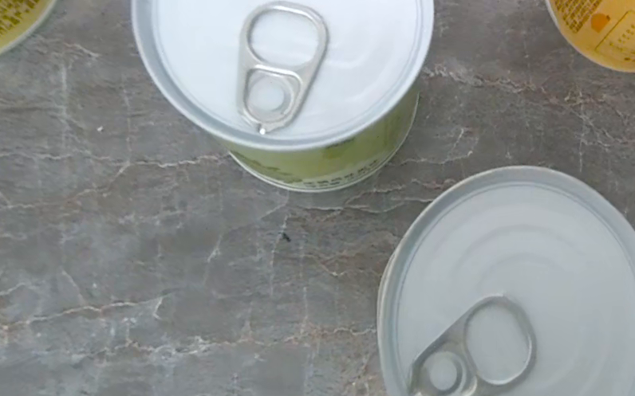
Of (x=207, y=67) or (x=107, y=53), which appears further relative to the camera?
(x=107, y=53)

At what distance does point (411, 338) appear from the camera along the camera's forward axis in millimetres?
133

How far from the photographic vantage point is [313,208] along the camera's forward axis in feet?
0.657

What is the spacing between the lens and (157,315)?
0.201 m

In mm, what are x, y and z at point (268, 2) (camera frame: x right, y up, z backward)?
(-11, 49, -148)

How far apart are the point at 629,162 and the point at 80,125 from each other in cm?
20.0

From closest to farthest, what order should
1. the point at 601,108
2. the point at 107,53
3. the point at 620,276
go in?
the point at 620,276 → the point at 601,108 → the point at 107,53

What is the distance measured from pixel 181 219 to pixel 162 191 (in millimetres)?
11

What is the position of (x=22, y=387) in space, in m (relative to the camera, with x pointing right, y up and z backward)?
(-0.082, -0.051, -0.203)

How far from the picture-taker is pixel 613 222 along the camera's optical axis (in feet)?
0.424

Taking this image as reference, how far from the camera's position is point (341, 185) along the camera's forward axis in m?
0.196

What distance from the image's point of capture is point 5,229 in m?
0.210

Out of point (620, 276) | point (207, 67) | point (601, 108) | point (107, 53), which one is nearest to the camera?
point (620, 276)

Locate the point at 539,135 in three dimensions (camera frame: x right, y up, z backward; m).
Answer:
(0.086, 0.022, -0.195)

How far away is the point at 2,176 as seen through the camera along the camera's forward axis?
0.697 feet

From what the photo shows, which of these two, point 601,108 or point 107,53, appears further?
point 107,53

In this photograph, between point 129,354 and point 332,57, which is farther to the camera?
point 129,354

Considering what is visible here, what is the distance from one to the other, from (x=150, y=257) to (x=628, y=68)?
0.189 m

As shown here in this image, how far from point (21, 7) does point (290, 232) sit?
0.110m

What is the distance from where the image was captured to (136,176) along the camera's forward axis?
0.208 metres

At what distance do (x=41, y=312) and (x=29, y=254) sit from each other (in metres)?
0.018

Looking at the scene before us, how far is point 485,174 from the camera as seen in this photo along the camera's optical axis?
0.441 feet

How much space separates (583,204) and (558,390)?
1.77 inches
